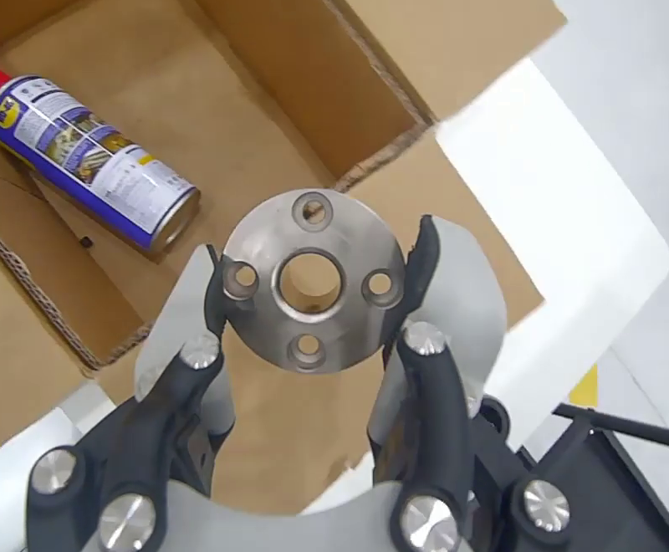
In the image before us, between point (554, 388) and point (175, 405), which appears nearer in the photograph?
point (175, 405)

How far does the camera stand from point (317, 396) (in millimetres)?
216

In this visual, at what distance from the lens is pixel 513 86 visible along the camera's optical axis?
44.6 centimetres

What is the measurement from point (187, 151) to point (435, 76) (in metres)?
0.226

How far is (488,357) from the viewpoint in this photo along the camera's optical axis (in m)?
0.095

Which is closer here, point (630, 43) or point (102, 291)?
point (102, 291)

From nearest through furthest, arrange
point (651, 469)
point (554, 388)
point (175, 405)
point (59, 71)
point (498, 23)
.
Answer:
1. point (175, 405)
2. point (498, 23)
3. point (59, 71)
4. point (554, 388)
5. point (651, 469)

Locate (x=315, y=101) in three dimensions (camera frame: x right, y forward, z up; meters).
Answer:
(-0.017, 0.322, 0.143)

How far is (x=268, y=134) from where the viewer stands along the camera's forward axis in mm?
369

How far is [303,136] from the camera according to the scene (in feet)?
1.244

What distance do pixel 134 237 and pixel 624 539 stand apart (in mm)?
928

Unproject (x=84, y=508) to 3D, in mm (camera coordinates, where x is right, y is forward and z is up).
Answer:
(-44, 67, -42)

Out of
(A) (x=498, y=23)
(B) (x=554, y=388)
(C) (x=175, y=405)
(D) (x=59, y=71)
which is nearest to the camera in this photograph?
(C) (x=175, y=405)

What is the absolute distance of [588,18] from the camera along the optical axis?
1.348 m

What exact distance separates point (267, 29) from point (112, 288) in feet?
0.811

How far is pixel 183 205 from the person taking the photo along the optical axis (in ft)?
0.964

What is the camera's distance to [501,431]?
342 mm

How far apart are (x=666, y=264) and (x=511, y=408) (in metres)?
0.270

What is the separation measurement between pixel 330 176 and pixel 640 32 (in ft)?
5.608

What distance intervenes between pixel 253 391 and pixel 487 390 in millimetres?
294

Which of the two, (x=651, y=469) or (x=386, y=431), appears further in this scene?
(x=651, y=469)

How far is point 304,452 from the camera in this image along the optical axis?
8.42 inches

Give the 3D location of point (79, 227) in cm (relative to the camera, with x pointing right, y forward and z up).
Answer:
(-22.1, 32.0, 4.0)
